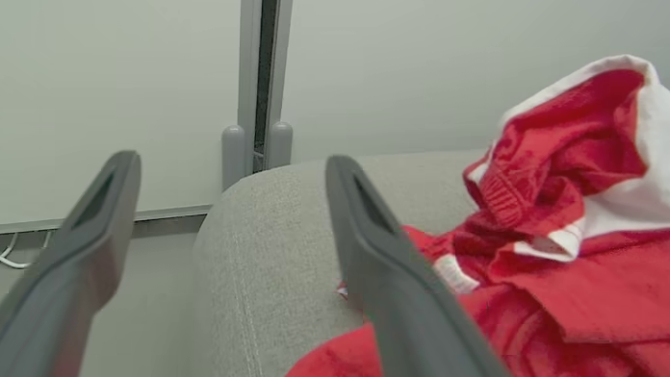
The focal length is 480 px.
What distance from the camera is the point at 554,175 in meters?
0.297

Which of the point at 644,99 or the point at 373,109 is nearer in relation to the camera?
the point at 644,99

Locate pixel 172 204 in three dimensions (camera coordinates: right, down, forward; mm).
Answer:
(-289, 30, 813)

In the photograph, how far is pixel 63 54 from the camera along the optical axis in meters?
0.592

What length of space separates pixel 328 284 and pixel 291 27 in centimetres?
46.2

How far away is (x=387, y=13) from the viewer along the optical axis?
2.406 ft

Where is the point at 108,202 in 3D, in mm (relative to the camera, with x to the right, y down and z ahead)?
(-45, 3, 87)

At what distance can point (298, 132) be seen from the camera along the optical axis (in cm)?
81.7

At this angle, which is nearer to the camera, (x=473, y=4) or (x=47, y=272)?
(x=47, y=272)

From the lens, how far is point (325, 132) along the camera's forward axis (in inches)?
32.85

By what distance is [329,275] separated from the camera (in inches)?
14.36

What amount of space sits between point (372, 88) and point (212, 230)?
1.487 feet

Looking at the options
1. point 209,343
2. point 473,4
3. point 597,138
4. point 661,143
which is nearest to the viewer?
point 661,143

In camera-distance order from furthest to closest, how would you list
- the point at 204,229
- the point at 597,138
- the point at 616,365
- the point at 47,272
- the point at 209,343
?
the point at 204,229 → the point at 209,343 → the point at 597,138 → the point at 616,365 → the point at 47,272

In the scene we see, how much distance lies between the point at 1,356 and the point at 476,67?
874 millimetres

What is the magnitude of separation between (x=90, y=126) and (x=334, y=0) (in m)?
0.421

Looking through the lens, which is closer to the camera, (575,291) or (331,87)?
(575,291)

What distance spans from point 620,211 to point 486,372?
0.242m

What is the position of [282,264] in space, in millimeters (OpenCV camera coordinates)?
(-42, 60, 377)

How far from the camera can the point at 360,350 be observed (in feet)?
0.860

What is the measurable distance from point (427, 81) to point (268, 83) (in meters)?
0.276

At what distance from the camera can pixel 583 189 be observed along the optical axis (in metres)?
0.289

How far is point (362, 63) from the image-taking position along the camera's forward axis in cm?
77.4
